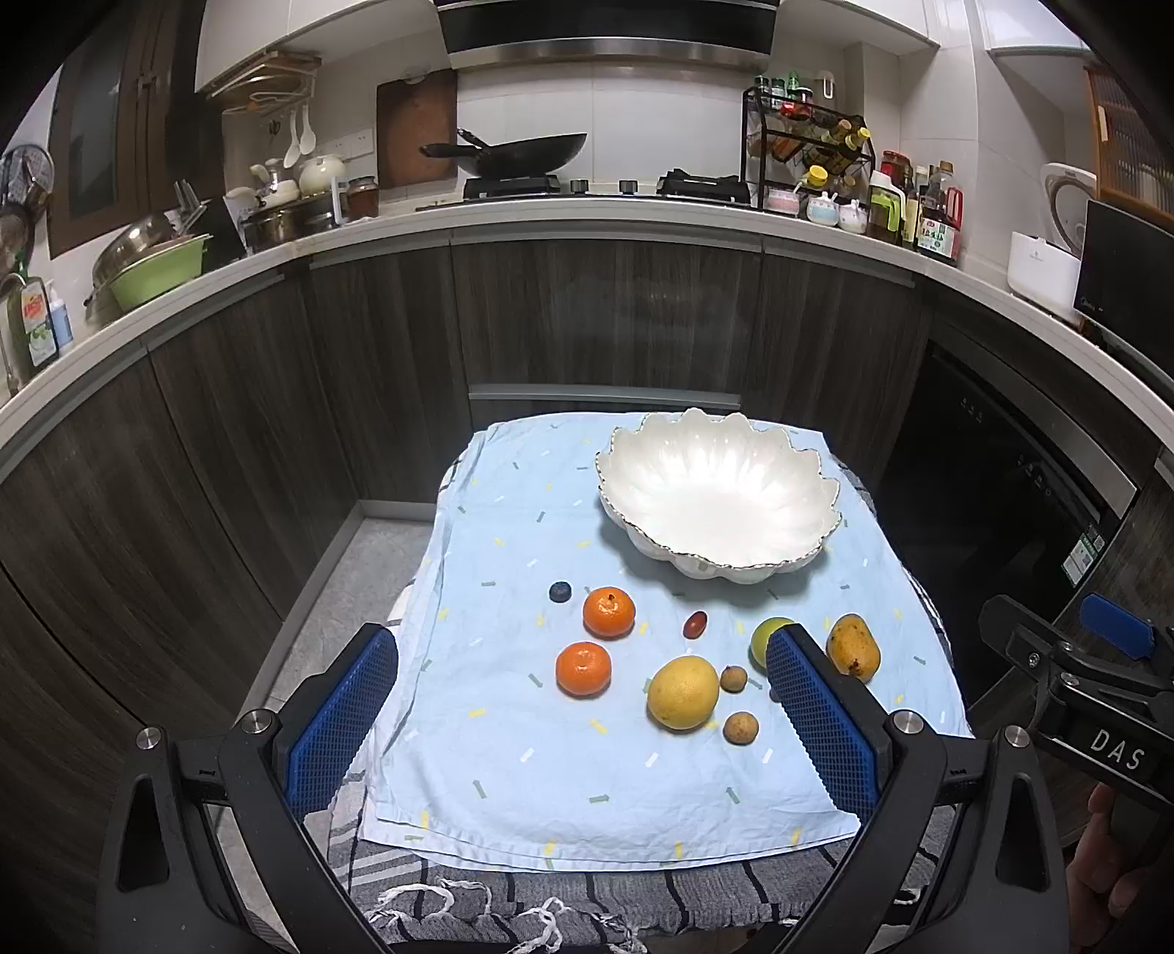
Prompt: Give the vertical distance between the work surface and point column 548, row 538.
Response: Roughly 0.0 centimetres.

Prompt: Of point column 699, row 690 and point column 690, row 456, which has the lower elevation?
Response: Point column 690, row 456.

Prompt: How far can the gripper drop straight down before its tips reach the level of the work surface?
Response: Roughly 23.4 centimetres.

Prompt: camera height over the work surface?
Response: Roughly 34.3 centimetres.

